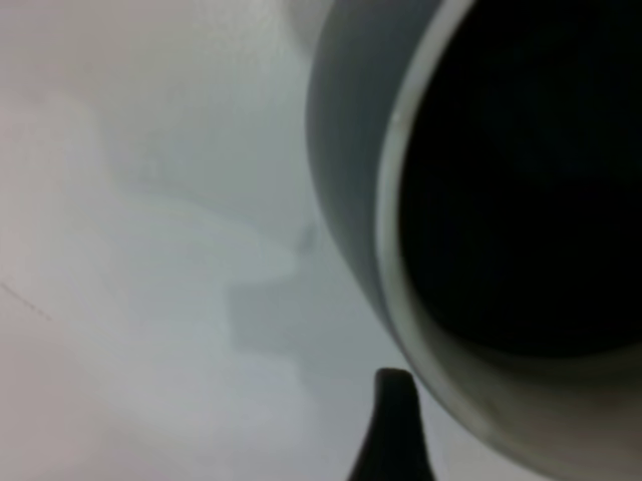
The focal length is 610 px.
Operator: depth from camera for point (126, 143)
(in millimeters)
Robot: 163 mm
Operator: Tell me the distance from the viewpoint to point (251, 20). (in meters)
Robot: 0.154 m
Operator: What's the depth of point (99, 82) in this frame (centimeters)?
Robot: 15.7 cm
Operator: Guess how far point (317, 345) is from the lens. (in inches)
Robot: 7.3 in
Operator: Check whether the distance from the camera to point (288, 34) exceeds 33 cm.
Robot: no
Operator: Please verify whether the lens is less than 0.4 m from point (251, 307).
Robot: yes
